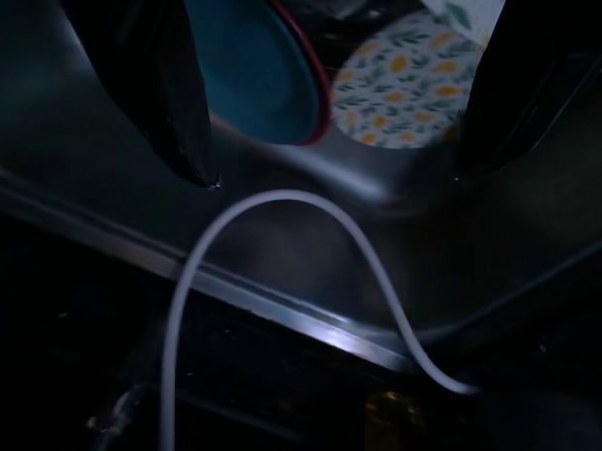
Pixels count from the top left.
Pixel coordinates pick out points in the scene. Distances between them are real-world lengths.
how far point 87,244 from point 274,300
No need to be exact.
Answer:
15 cm
what is distance of point 183,120 to the camera
No need to be exact.
Answer:
8 cm
Say whether point 484,306 is located less than 50 cm from the camera that shot this.
Answer:
yes
For this image, determine the depth of point 487,314. No need to be exact.
Answer:
33 cm
closer to camera: point 520,280 or point 229,319?
Answer:
point 520,280
